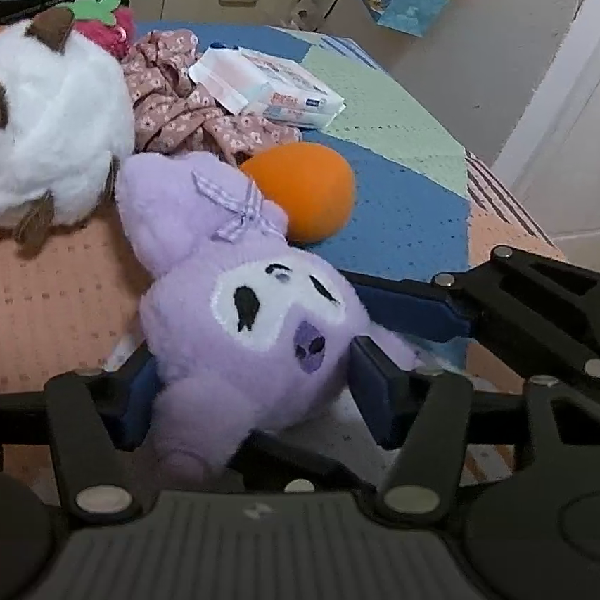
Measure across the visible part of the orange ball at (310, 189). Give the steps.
Real size: about 4.1 cm
Endpoints: (280, 145), (338, 230)
Apparent size = sqrt((338 - 280)^2 + (230 - 145)^2) = 103 px
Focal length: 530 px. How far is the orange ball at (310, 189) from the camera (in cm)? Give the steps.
Distance = focal length * real size / apparent size = 530 * 4.1 / 103 = 21.1 cm
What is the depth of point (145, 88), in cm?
22.3
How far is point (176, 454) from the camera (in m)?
0.117
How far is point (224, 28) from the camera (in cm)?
36.2
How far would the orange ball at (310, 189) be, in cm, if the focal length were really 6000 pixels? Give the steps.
Distance = focal length * real size / apparent size = 6000 * 4.1 / 103 = 238.8 cm
